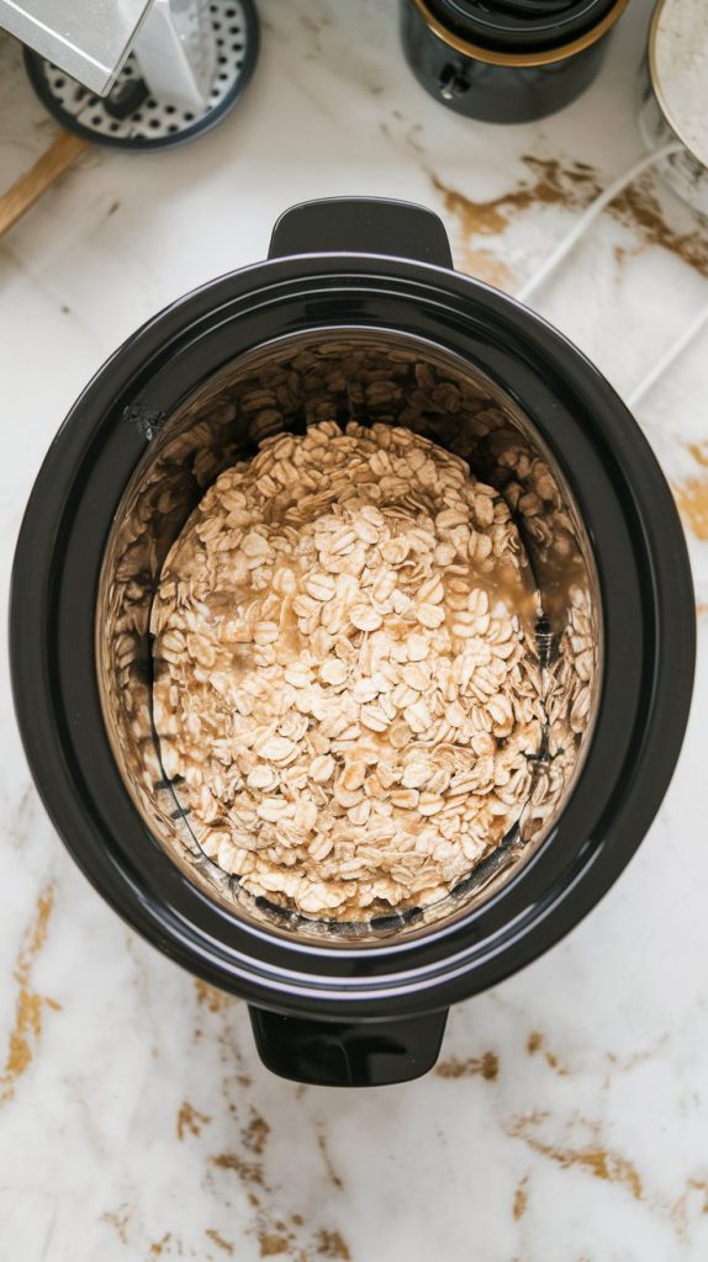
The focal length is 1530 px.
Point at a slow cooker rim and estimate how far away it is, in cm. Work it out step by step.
Location: (131, 910)
Endpoints: (232, 272), (371, 1011)
Apparent size = √((371 − 232)² + (1011 − 272)²) = 752 px
True size ≈ 31.1 cm
Depth = focal length × true size / apparent size = 1530 × 31.1 / 752 = 63.3 cm
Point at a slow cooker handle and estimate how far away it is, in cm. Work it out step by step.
Location: (347, 1048)
Endpoints: (257, 1045), (438, 1050)
Apparent size = √((438 − 257)² + (1050 − 1045)²) = 181 px
True size ≈ 7.8 cm
Depth = focal length × true size / apparent size = 1530 × 7.8 / 181 = 65.9 cm
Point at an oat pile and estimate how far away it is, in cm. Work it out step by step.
Location: (348, 672)
Endpoints: (348, 425), (352, 917)
Apparent size = √((352 − 348)² + (917 − 425)²) = 492 px
True size ≈ 23.0 cm
Depth = focal length × true size / apparent size = 1530 × 23.0 / 492 = 71.5 cm
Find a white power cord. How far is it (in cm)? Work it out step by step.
Location: (592, 216)
Endpoints: (516, 297), (671, 141)
Apparent size = √((671 − 516)² + (297 − 141)²) = 220 px
True size ≈ 11.8 cm
Depth = focal length × true size / apparent size = 1530 × 11.8 / 220 = 82.1 cm
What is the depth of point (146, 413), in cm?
64.5
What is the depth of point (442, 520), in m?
0.732
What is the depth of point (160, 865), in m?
0.635
